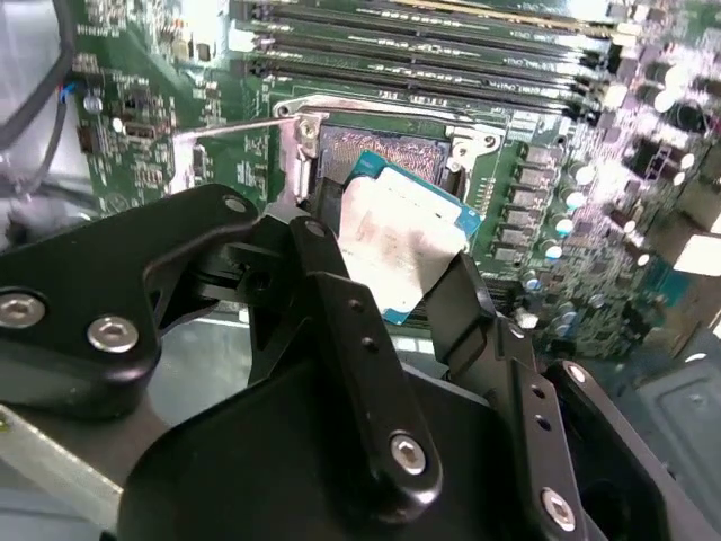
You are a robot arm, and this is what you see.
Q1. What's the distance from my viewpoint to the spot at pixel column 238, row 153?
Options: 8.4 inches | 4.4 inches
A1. 8.4 inches

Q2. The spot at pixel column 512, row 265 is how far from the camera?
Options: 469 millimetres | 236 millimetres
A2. 236 millimetres

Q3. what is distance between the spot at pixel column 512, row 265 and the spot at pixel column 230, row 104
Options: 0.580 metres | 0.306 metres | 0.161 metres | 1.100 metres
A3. 0.161 metres

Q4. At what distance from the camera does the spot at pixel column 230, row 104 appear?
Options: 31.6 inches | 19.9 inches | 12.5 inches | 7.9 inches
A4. 7.9 inches

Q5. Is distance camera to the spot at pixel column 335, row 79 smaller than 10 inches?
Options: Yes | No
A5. Yes

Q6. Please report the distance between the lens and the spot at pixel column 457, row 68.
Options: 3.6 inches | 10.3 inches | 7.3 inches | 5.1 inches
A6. 7.3 inches

